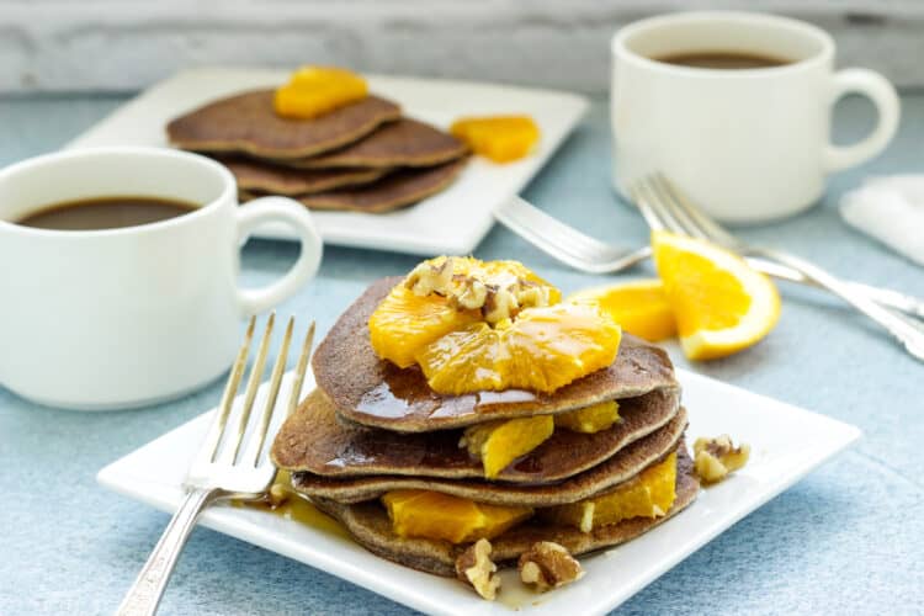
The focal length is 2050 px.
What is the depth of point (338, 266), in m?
0.771
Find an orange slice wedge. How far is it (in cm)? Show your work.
Position in the image: (713, 296)
Endpoints: (653, 233), (757, 341)
Size in the image = √((757 - 653)² + (341 - 233)²) = 150 px
Physical size ≈ 5.1 cm
Distance from the camera = focal length × physical size / size in the image = 2050 × 5.1 / 150 = 69.7 cm
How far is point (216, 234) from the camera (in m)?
0.658
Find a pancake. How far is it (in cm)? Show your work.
Position in the image: (442, 449)
Endpoints: (272, 452), (675, 412)
Size in the image = √((675 - 272)² + (452 - 412)²) = 405 px
Physical size ≈ 10.9 cm
Distance from the camera = focal length × physical size / size in the image = 2050 × 10.9 / 405 = 55.2 cm
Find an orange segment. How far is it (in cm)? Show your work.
Position in the image: (521, 350)
Endpoints: (420, 367), (620, 333)
Size in the image = √((620 - 420)² + (367 - 333)²) = 203 px
Physical size ≈ 5.4 cm
Distance from the camera = focal length × physical size / size in the image = 2050 × 5.4 / 203 = 54.5 cm
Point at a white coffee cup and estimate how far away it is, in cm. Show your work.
Position in the image: (737, 113)
Endpoints: (614, 96), (892, 133)
Size in the image = √((892 - 614)² + (133 - 96)²) = 280 px
Physical size ≈ 10.9 cm
Distance from the camera = focal length × physical size / size in the image = 2050 × 10.9 / 280 = 79.8 cm
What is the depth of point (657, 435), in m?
0.564
